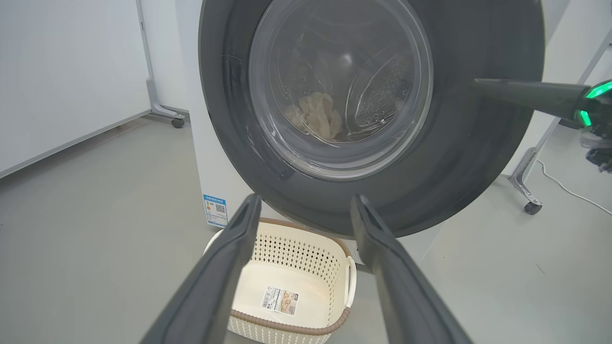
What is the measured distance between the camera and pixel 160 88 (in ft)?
4.102

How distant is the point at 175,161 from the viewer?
97.5 cm

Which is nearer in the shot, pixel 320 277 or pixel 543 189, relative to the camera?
pixel 320 277

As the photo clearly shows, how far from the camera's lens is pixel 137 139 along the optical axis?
3.604 feet

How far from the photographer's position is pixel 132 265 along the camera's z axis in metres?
0.569

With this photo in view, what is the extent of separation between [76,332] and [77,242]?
0.265m

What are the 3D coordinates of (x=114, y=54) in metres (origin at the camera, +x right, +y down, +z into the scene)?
(-0.819, -0.486, 0.965)

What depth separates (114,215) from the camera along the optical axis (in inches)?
27.43

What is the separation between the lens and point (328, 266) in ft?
1.829

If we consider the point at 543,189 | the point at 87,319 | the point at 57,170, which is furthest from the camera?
the point at 543,189

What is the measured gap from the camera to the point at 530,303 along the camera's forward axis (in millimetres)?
594

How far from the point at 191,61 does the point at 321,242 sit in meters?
0.457

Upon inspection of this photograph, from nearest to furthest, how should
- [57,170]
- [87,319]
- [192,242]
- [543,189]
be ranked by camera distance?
[87,319] → [192,242] → [57,170] → [543,189]

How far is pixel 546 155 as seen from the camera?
5.033ft

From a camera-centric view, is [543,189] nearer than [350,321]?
No

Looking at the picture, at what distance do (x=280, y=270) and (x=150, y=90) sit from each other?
1.191 meters

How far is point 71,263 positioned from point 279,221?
0.530 metres

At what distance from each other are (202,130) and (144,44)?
3.209ft

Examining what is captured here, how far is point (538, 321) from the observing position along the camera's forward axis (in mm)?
552

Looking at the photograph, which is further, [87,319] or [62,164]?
[62,164]

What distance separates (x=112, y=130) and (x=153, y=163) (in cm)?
43.5

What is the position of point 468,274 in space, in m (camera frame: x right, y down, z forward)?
(0.470, 0.311, 0.656)

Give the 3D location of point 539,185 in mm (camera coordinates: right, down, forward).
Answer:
(1219, 97, 1162)
